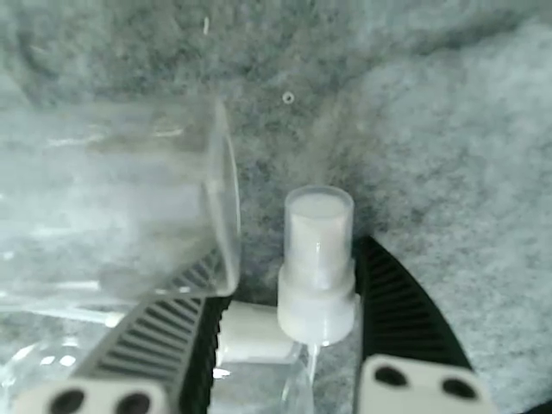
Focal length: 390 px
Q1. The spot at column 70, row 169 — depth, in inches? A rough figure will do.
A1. 4 inches

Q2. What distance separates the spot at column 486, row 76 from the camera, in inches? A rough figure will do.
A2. 4 inches

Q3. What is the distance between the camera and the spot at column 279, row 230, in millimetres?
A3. 114 millimetres

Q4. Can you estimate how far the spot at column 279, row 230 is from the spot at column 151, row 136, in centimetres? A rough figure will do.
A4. 4 centimetres

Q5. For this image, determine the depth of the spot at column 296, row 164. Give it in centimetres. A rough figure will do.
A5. 10 centimetres

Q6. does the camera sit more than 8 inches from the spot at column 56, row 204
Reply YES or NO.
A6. NO

